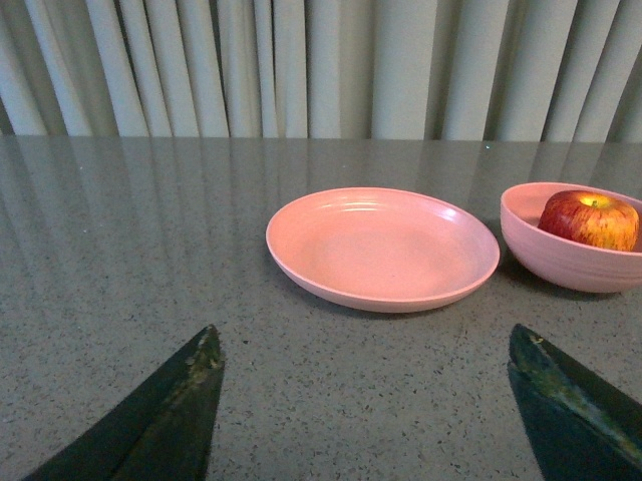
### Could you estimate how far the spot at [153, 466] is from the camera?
It's roughly 2.6 in from the lens.

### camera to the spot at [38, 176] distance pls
Maybe 20.9 in.

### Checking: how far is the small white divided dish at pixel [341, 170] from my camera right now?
I can't answer that: there isn't a small white divided dish in the photo.

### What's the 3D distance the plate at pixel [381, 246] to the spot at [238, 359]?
Just about 6.9 in.

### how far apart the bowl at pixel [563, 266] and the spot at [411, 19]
About 19.3 in, straight-line.

